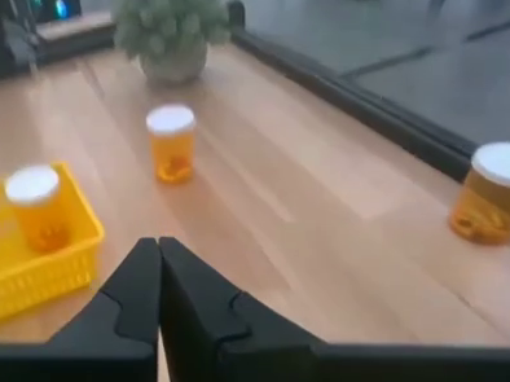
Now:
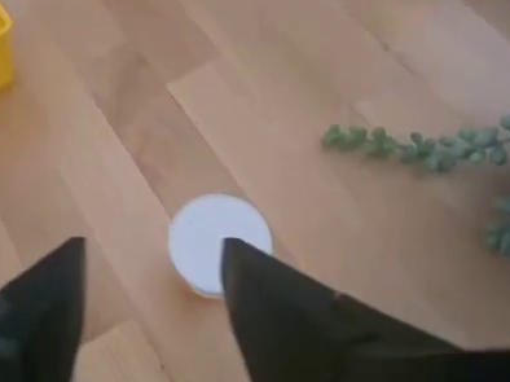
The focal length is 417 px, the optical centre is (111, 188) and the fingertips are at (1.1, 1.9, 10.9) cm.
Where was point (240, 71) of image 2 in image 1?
[306, 302]
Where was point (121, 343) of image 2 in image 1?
out of view
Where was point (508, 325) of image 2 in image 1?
out of view
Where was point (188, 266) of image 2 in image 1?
out of view
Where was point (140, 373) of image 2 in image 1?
out of view
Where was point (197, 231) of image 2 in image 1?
out of view
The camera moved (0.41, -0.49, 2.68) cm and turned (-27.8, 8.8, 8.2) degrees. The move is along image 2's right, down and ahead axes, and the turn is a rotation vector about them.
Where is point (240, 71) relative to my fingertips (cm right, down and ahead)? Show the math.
Match in image 1: (306, 302)
Lens distortion: small
Without the rotation = (306, 302) rotated by (27.8, -8.8, -8.2) degrees = (231, 72)
Parallax in x = 231 - 240 = -9 px, too small to triangulate
Depth ≈ 28.2 cm
Right of the camera = (x - centre x) · depth / focal length = (240 - 111) · 28.2 / 417 = 8.7 cm
Down from the camera = (y - centre y) · depth / focal length = (71 - 188) · 28.2 / 417 = -7.9 cm
From the fingertips = (right, down, depth) - fingertips = (8.7, -7.9, 28.2) - (1.1, 1.9, 10.9) = (7.6, -9.8, 17.3) cm
If I closed now, would that point be between the fingertips? no
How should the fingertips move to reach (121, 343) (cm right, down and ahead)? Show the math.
Match in image 1: out of view, so can't triangulate
Depth ≈ 21.2 cm
Right of the camera = (x - centre x) · depth / focal length = (121 - 111) · 21.2 / 417 = 0.5 cm
Down from the camera = (y - centre y) · depth / focal length = (343 - 188) · 21.2 / 417 = 7.9 cm
From the fingertips = (right, down, depth) - fingertips = (0.5, 7.9, 21.2) - (1.1, 1.9, 10.9) = (-0.6, 6.0, 10.3) cm
If I closed now, would that point be between the fingertips? no
